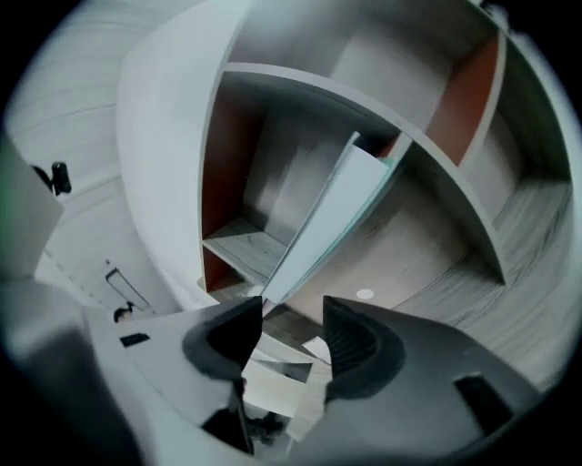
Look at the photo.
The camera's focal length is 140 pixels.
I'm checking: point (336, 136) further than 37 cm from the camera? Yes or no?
no
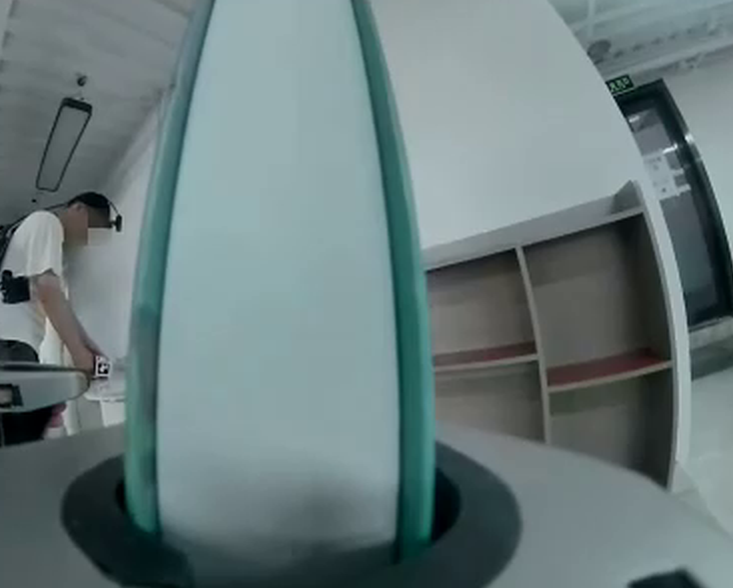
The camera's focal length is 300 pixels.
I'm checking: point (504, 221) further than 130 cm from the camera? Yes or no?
no
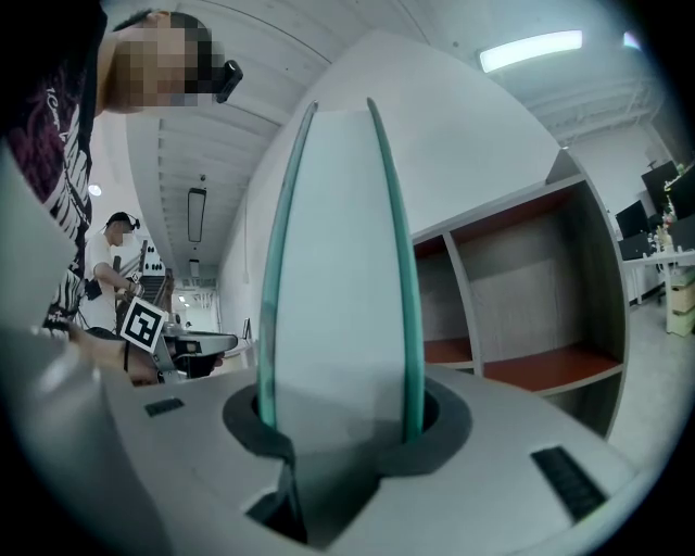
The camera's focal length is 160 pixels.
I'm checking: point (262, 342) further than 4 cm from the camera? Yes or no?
yes
